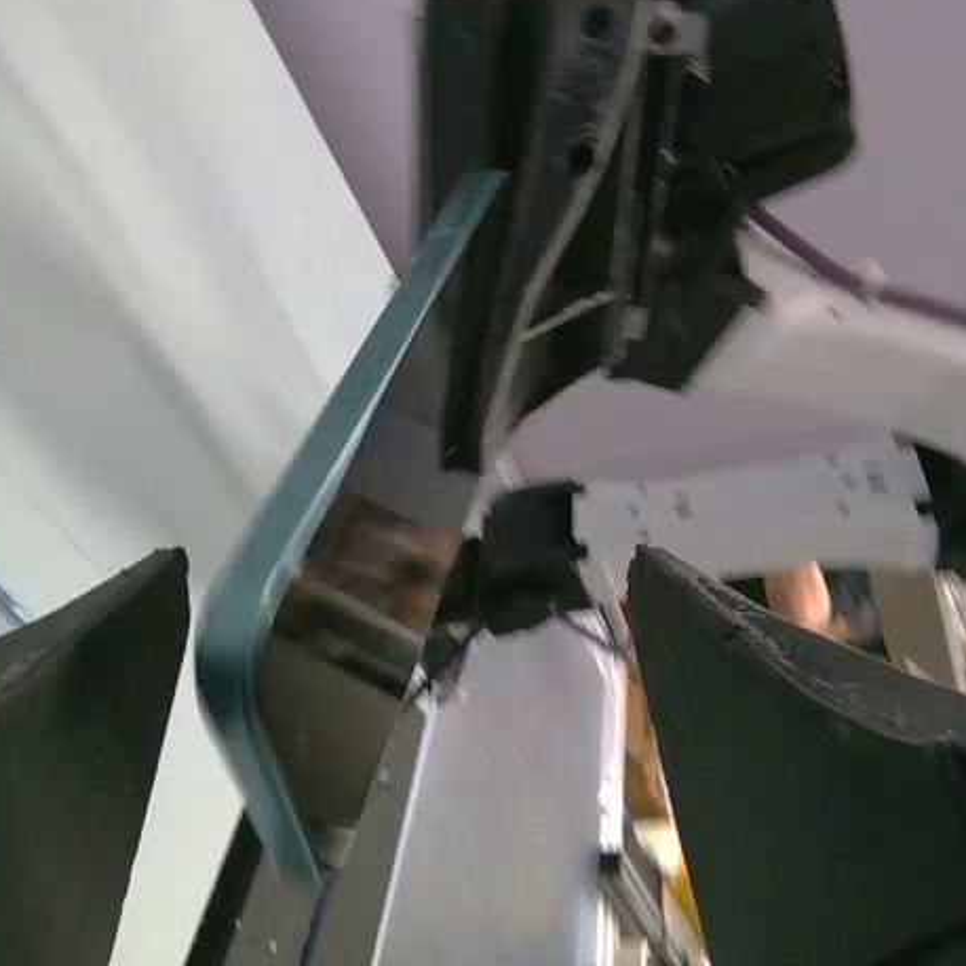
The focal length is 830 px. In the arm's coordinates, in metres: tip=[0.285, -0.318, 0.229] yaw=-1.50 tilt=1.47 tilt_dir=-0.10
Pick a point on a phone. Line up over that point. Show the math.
Phone: pixel (338, 481)
Where the gripper would land: (408, 564)
Gap right in the picture ≈ -0.036 m
Gap up in the picture ≈ -0.001 m
Picture right, in the arm's axes = (cos(yaw), sin(yaw)) = (cos(-1.50), sin(-1.50)) = (0.071, -0.997)
Picture up, in the arm's axes = (-sin(yaw), cos(yaw)) = (0.997, 0.071)
Move = gap right * picture right + gap up * picture up = -0.036 * (0.071, -0.997) + (-0.001) * (0.997, 0.071) = (-0.004, 0.036) m
Goal = tip + move = (0.285, -0.318) + (-0.004, 0.036) = (0.281, -0.282) m
Length of the move = sqrt((-0.004)^2 + 0.036^2) = 0.036 m
Lined up before moving (within 0.02 m)? 0.036 >= 0.02, so no
